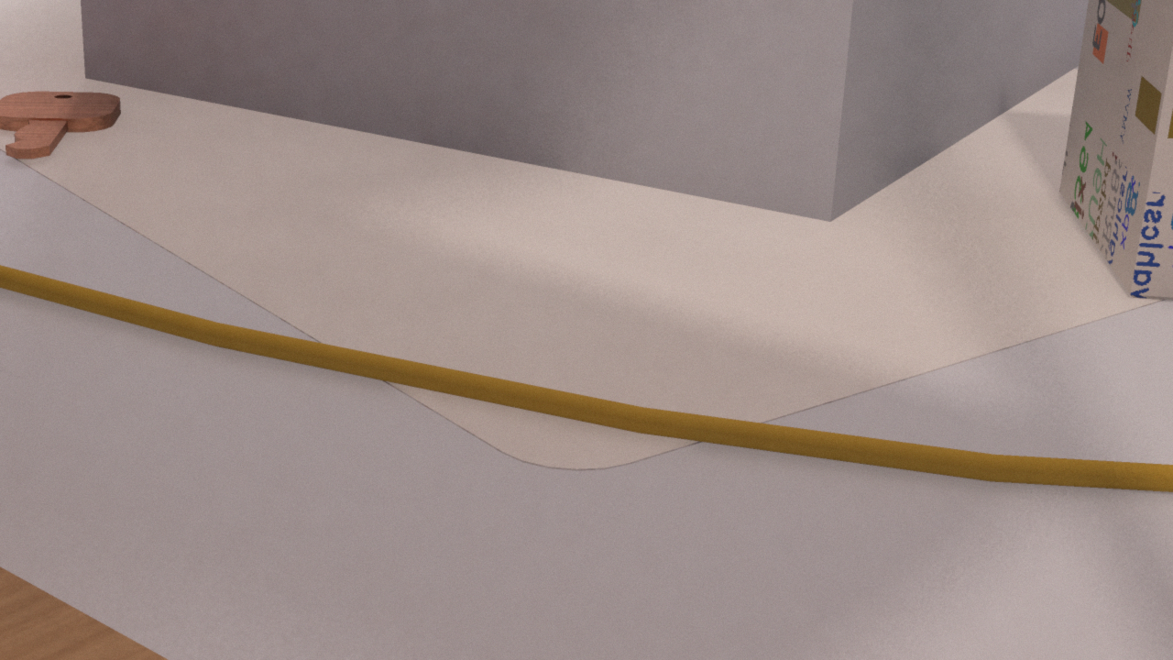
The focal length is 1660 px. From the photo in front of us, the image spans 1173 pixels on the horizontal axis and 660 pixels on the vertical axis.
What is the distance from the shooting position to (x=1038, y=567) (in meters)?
0.20

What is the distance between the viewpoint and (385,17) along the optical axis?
14.40 inches

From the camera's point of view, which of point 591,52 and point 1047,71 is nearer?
point 591,52

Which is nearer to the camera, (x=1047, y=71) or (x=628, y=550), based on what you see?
(x=628, y=550)

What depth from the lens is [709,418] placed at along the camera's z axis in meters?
0.23

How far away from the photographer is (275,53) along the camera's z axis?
38.4cm

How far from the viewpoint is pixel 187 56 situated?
1.304 ft

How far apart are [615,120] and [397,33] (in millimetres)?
56

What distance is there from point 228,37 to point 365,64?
0.04m

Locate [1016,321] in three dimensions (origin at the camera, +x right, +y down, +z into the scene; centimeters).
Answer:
(7.2, -0.1, 27.7)

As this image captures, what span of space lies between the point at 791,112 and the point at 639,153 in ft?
0.12

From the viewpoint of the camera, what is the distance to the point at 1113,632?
0.18 m

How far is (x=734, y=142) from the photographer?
333mm

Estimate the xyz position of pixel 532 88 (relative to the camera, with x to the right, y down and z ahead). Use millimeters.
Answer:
(-11, -51, 352)

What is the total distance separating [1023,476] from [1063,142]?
203 millimetres

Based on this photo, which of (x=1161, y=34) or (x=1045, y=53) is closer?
(x=1161, y=34)

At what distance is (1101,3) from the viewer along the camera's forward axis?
328mm
